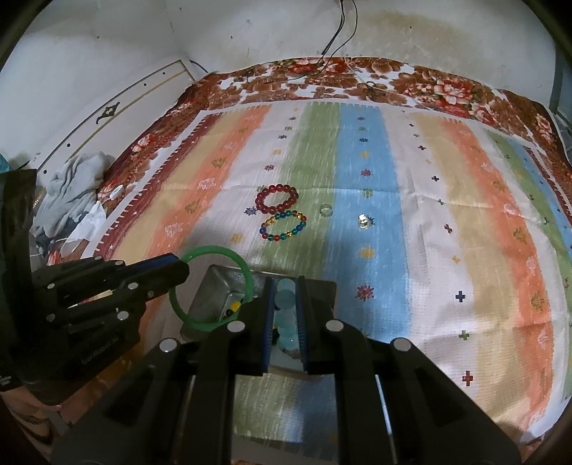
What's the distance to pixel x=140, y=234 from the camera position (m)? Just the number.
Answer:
0.381
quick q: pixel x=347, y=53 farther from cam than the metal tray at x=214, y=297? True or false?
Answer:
True
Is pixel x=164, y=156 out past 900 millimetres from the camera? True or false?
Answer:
False
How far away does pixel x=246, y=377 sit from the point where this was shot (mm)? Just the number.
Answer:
208
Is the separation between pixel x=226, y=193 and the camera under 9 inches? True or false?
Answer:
False
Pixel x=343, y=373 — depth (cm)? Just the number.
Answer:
5.3
